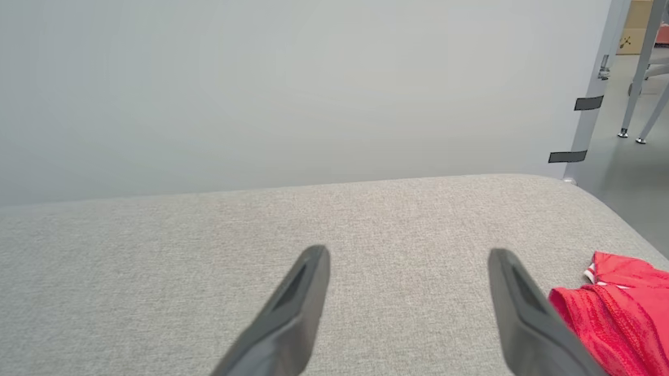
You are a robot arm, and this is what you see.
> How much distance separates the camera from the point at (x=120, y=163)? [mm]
roughly 684 mm
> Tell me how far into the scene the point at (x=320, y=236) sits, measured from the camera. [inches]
roughly 14.1 in
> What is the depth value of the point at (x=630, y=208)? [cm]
roughly 124.7 cm
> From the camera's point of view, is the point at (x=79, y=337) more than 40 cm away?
no
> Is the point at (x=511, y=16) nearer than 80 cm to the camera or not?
yes
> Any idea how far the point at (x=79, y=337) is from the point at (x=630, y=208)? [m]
roughly 1.533 m
